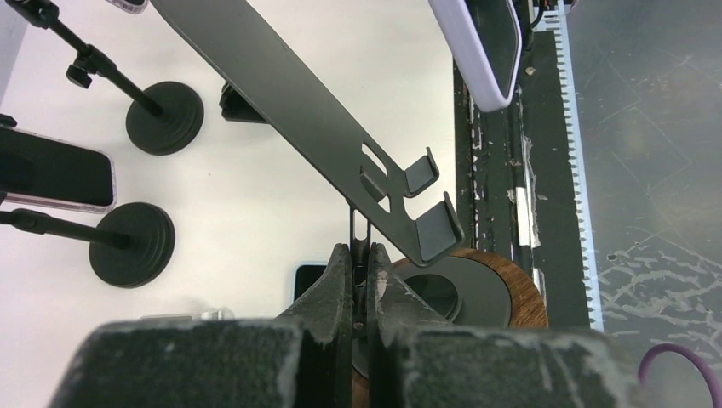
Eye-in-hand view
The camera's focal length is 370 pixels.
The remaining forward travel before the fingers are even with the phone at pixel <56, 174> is 15 centimeters.
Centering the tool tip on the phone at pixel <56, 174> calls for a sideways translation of 27 centimeters left.
